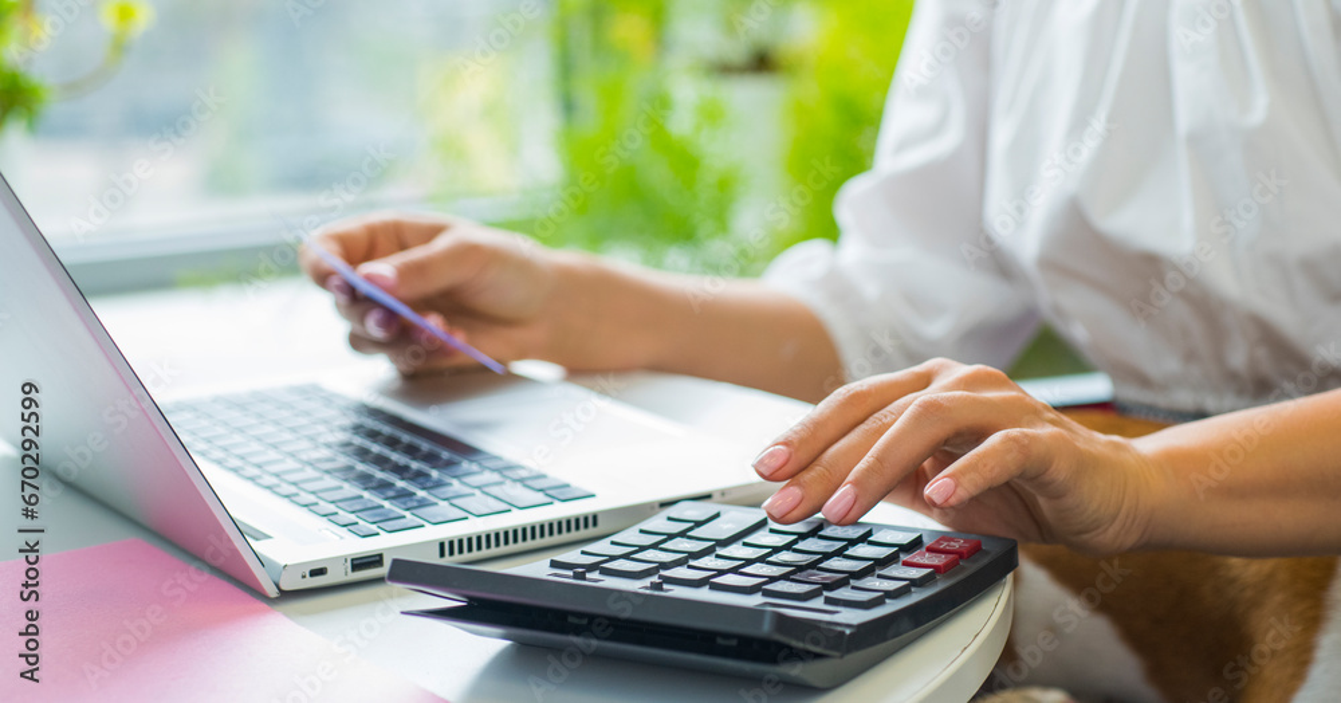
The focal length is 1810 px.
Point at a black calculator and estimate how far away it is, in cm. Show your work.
Position in the image: (730, 593)
Endpoints: (392, 582), (1014, 566)
Span in the image = sqrt((1014 - 392)**2 + (582 - 566)**2) = 622 px
True span ~ 19.4 cm
Depth = focal length * true span / span in the image = 1810 * 19.4 / 622 = 56.5 cm
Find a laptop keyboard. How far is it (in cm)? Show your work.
Position in the image: (356, 462)
Endpoints: (162, 409), (589, 494)
Span in the image = sqrt((589 - 162)**2 + (494 - 409)**2) = 435 px
True span ~ 17.6 cm
Depth = focal length * true span / span in the image = 1810 * 17.6 / 435 = 73.2 cm
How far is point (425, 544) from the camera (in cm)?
63.0
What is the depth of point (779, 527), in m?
0.625
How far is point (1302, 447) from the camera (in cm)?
71.8
